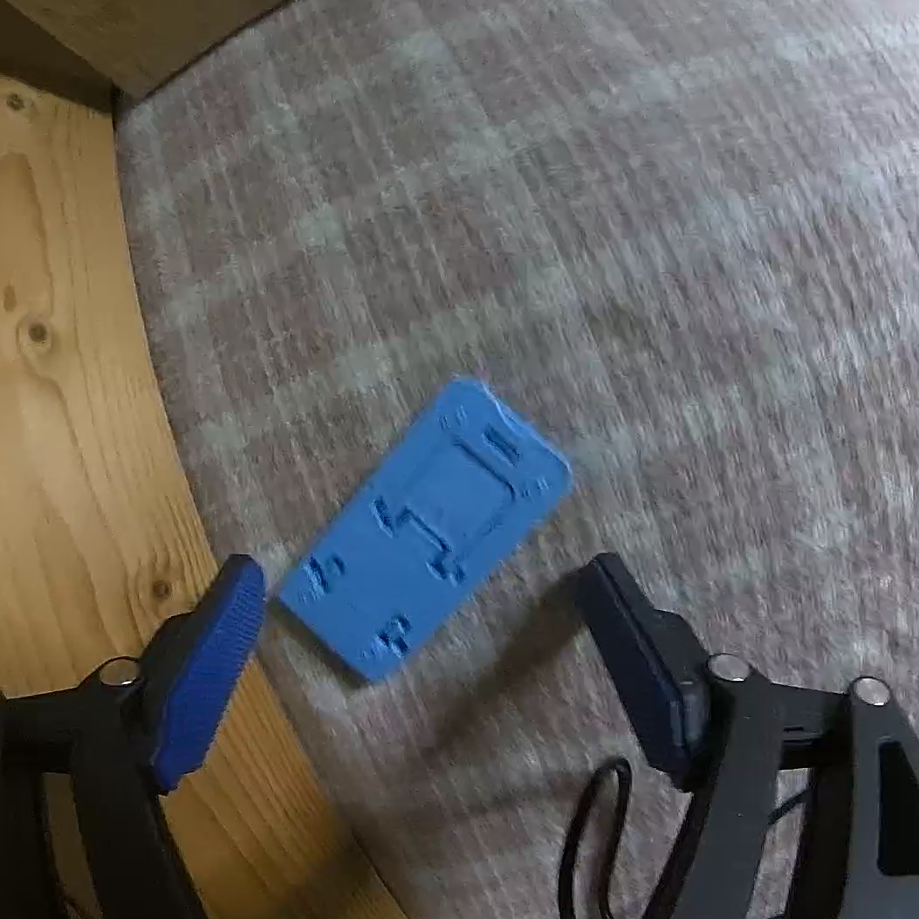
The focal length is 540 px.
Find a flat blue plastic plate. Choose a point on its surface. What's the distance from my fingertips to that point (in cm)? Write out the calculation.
Where the fingertips would meet: at (426, 555), depth ≈ 13.1 cm
Flat blue plastic plate: at (429, 529), depth ≈ 11.8 cm
Forward = object depth − fingertip depth = 11.8 − 13.1 = -1.3 cm
Right of the fingertips ≈ 0.1 cm
Down from the fingertips ≈ -1.0 cm
Straight-line distance = √(forward² + right² + down²) = √((-1.3)² + 0.1² + (-1.0)²) = 1.6 cm
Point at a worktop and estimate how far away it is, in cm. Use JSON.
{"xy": [696, 219], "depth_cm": 10.3}
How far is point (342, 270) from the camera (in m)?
0.12
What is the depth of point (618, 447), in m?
0.11
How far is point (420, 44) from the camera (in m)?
0.12
